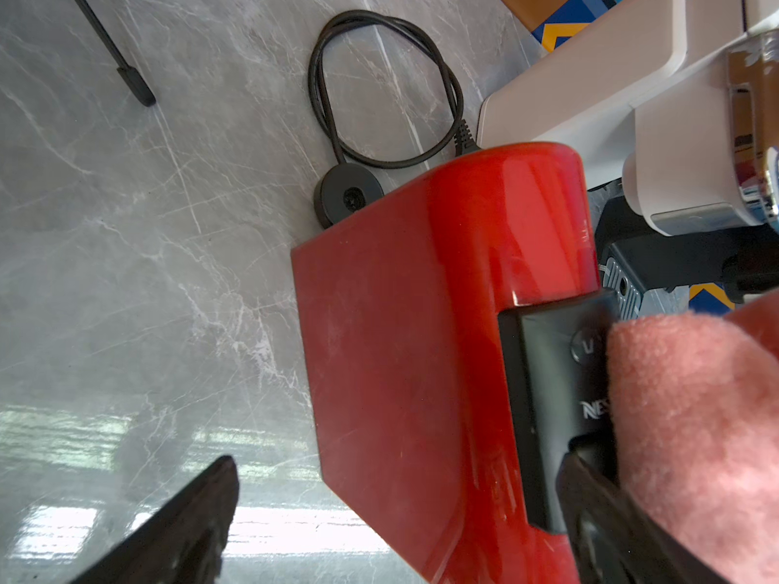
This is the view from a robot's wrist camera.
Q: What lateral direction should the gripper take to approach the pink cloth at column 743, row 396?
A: right
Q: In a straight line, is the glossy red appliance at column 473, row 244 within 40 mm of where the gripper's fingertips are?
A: nope
